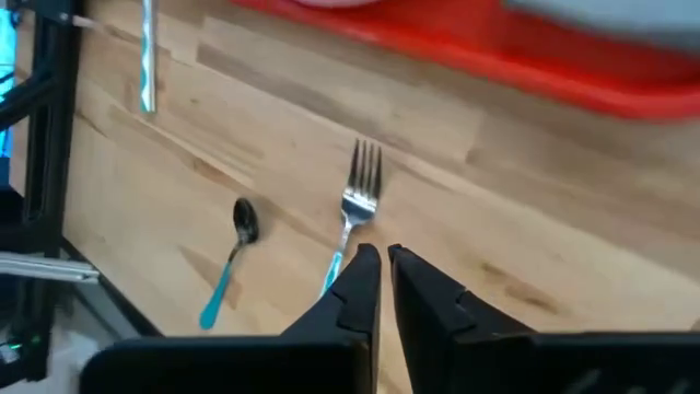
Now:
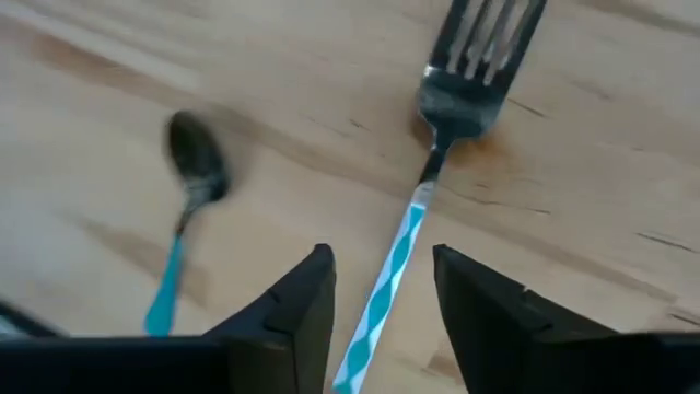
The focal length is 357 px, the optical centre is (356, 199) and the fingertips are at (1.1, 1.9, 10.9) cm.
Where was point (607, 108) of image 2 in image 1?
[419, 217]
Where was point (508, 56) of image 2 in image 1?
[373, 187]
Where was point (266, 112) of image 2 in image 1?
[280, 202]
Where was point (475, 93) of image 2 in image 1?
[365, 202]
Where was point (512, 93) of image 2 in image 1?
[380, 204]
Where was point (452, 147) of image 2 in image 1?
[355, 225]
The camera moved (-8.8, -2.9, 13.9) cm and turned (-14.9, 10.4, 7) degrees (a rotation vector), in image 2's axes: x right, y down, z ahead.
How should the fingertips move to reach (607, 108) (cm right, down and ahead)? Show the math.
In image 1: (419, 217)
Lens distortion: small
With the camera's turn undone = (419, 217) rotated by (14.9, -10.4, -7) degrees = (350, 119)
Shift in x = 350 − 607 = -257 px
Pixels from centre = 350 − 356 = -6 px
Depth = (focal length × move right − pixels from centre × move ahead) ÷ shift = (357 × (-8.8) − (-6) × 13.9) ÷ (-257) = (-3141.6 − (-83.4)) ÷ (-257) = -3058.2 ÷ (-257) = 11.9 cm
Right of the camera = (x − centre x) × depth ÷ focal length = (607 − 356) × 11.9 ÷ 357 = 8.4 cm
Down from the camera = (y − centre y) × depth ÷ focal length = (108 − 199) × 11.9 ÷ 357 = -3.0 cm
From the fingertips = (right, down, depth) − fingertips = (8.4, -3.0, 11.9) − (1.1, 1.9, 10.9) = (7.3, -4.9, 1.0) cm
Would closing now pinch that exact spot? no
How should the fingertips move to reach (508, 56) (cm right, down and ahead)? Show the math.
In image 1: (373, 187)
Lens distortion: small
With the camera's turn undone = (373, 187) rotated by (14.9, -10.4, -7) degrees = (299, 92)
Shift in x = 299 − 508 = -209 px
Pixels from centre = 299 − 356 = -57 px
Depth = (focal length × move right − pixels from centre × move ahead) ÷ shift = (357 × (-8.8) − (-57) × 13.9) ÷ (-209) = (-3141.6 − (-792.3)) ÷ (-209) = -2349.3 ÷ (-209) = 11.2 cm
Right of the camera = (x − centre x) × depth ÷ focal length = (508 − 356) × 11.2 ÷ 357 = 4.8 cm
Down from the camera = (y − centre y) × depth ÷ focal length = (56 − 199) × 11.2 ÷ 357 = -4.5 cm
From the fingertips = (right, down, depth) − fingertips = (4.8, -4.5, 11.2) − (1.1, 1.9, 10.9) = (3.7, -6.4, 0.3) cm
Would closing now pinch that exact spot? no
